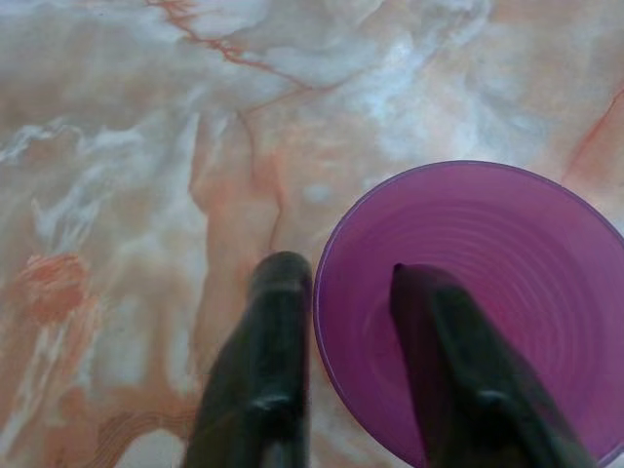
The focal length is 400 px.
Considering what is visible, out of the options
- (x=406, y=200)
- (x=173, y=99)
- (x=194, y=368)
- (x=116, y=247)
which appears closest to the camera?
(x=406, y=200)

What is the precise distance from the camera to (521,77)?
21.1 cm

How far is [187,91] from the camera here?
242mm

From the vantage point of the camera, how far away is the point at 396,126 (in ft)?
0.689

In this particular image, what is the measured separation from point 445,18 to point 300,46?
89mm

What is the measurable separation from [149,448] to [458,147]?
201 mm

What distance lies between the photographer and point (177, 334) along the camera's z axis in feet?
0.604

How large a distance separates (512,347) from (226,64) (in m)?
0.237

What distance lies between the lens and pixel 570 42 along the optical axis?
21.5 cm

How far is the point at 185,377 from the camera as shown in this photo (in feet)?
0.577

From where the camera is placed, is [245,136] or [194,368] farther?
[245,136]

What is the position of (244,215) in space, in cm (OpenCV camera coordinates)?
(-3.5, -1.0, 20.3)

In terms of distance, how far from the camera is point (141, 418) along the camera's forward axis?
172mm

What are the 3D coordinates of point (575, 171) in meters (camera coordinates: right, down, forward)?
(0.127, -0.031, 0.187)

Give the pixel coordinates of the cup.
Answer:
(517, 283)

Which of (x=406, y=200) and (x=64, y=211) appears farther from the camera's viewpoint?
(x=64, y=211)

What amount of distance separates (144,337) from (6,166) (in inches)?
6.05

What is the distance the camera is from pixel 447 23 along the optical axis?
0.233m
